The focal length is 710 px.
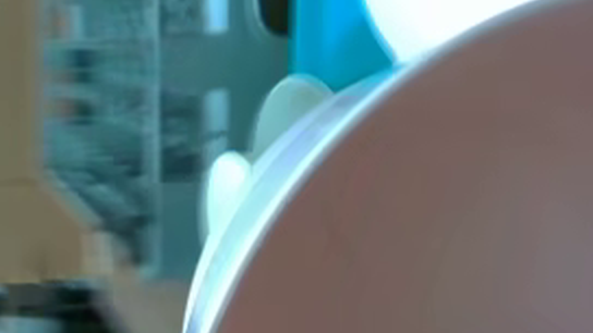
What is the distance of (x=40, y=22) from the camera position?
2.968 feet

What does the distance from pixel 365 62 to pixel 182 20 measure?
0.399 feet

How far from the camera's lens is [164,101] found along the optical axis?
45.2cm

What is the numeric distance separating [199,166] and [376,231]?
1.163 feet

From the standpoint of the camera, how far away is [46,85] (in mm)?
885

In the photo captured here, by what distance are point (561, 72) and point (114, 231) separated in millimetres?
485

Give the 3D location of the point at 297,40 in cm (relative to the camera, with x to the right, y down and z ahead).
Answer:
(-0.1, -8.1, 45.9)

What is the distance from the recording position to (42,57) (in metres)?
0.890

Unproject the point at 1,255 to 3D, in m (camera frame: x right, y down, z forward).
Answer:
(-0.415, 0.127, 0.949)

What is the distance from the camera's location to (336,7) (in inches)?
17.33

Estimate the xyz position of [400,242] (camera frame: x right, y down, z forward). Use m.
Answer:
(0.017, 0.013, 0.125)

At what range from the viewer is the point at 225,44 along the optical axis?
0.463 meters

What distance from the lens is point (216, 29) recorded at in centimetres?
45.9

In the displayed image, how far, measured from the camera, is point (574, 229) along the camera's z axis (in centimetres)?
13.4

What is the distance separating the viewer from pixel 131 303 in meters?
0.887

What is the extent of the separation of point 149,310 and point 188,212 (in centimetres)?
40.1

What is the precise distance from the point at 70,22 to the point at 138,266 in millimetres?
496
